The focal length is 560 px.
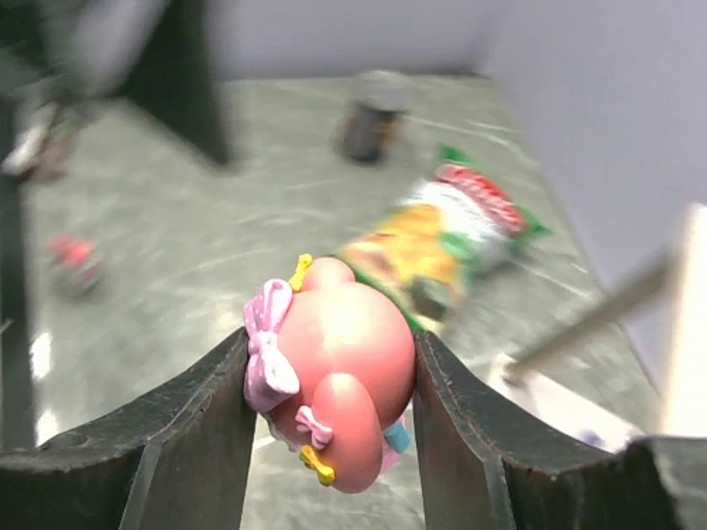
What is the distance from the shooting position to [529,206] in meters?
0.822

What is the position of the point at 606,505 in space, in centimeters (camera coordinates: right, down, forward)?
(1.8, 1.7, 3.9)

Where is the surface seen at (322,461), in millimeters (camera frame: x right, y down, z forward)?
(-7, 45, 126)

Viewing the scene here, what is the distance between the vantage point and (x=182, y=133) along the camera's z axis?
25.2 cm

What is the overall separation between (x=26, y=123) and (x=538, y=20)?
716 millimetres

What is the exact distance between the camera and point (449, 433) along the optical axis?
8.4 cm

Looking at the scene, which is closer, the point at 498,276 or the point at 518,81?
the point at 498,276

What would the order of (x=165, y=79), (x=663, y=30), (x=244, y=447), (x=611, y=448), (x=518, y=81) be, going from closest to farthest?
(x=244, y=447) → (x=165, y=79) → (x=611, y=448) → (x=663, y=30) → (x=518, y=81)

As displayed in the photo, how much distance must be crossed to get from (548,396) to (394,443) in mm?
500

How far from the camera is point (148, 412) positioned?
8.8 centimetres

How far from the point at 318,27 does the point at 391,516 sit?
0.652 metres

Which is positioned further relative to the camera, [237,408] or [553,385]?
[553,385]

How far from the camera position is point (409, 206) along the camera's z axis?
66.8 centimetres

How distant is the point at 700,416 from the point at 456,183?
0.443 meters

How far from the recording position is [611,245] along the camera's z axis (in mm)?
759

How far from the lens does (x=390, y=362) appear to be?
0.424 feet

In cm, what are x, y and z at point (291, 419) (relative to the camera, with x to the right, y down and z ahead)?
(-1.4, 3.6, 12.8)

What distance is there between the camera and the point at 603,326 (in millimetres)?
458

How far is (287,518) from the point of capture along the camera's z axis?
20.93 inches

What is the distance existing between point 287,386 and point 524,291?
66.5 cm

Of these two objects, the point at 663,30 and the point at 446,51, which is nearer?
the point at 663,30

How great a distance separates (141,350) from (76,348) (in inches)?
2.48

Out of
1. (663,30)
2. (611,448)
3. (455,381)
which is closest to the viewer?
(455,381)
